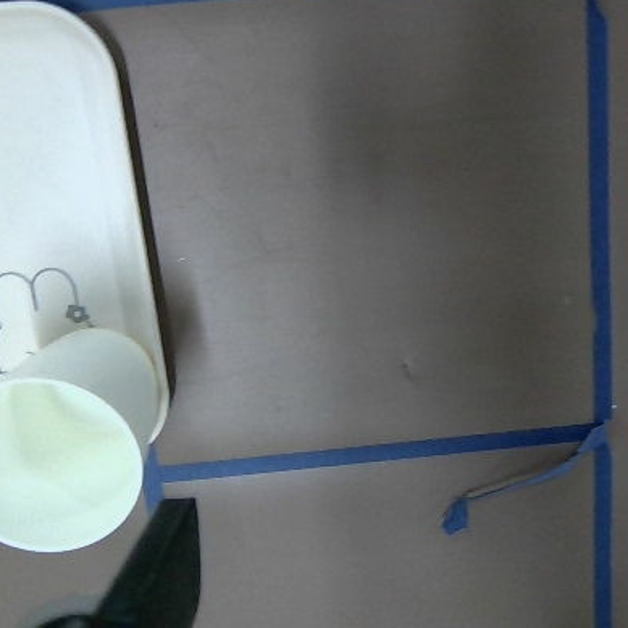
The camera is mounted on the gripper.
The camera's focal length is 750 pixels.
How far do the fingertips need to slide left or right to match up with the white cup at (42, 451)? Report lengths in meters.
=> Left: 0.170 m.
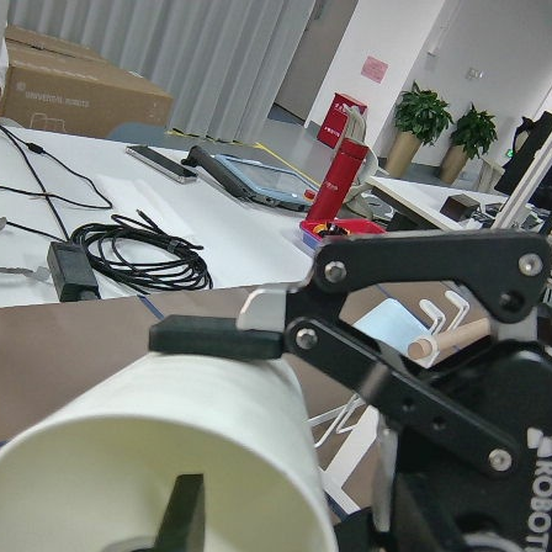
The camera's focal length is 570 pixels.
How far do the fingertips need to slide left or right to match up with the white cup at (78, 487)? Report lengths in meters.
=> Left: 0.064 m.
